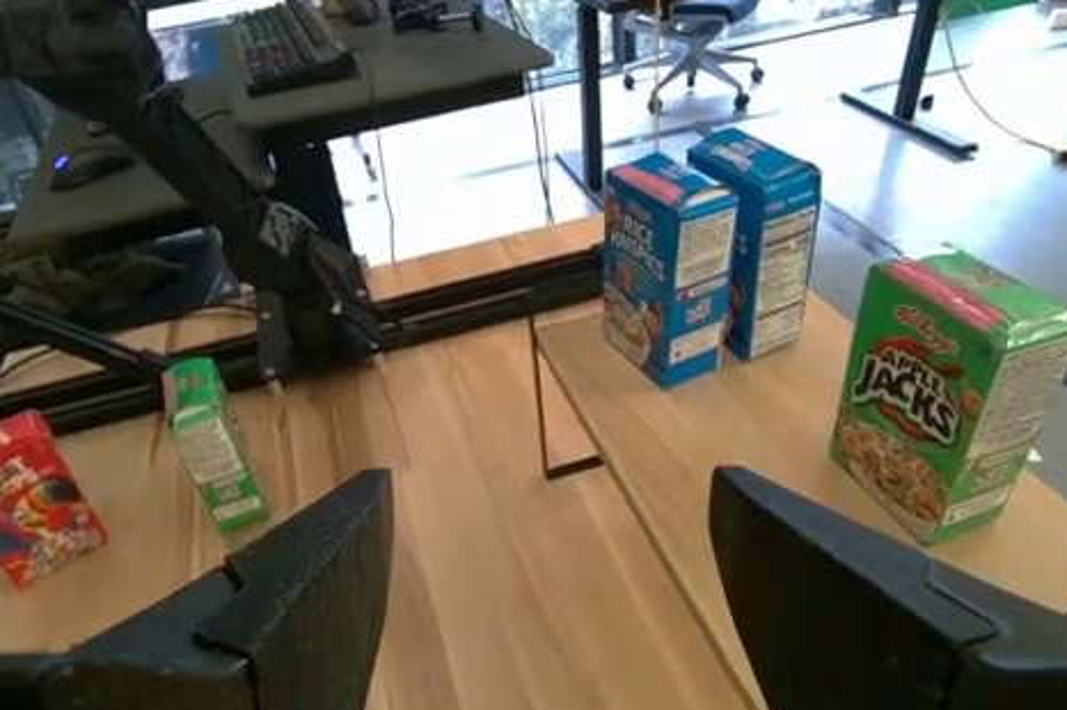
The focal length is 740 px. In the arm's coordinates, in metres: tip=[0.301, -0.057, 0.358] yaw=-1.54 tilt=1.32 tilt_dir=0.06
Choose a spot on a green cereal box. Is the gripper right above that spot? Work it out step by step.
Green cereal box: at (967, 342)
Spot straight below the gripper: below the picture
Error right in the picture ≈ 0.171 m
Error up in the picture ≈ 0.169 m
Picture right, in the arm's axes = (cos(yaw), sin(yaw)) = (cos(-1.54), sin(-1.54)) = (0.031, -1.000)
Picture up, in the arm's axes = (-sin(yaw), cos(yaw)) = (1.000, 0.031)
Move = error right × picture right + error up × picture up = 0.171 × (0.031, -1.000) + 0.169 × (1.000, 0.031) = (0.174, -0.166) m
Goal = tip + move = (0.301, -0.057) + (0.174, -0.166) = (0.475, -0.223) m
Length of the move = √(0.174² + (-0.166)²) = 0.240 m
Lined up (within 0.02 m)? 0.240 ≥ 0.02, so no
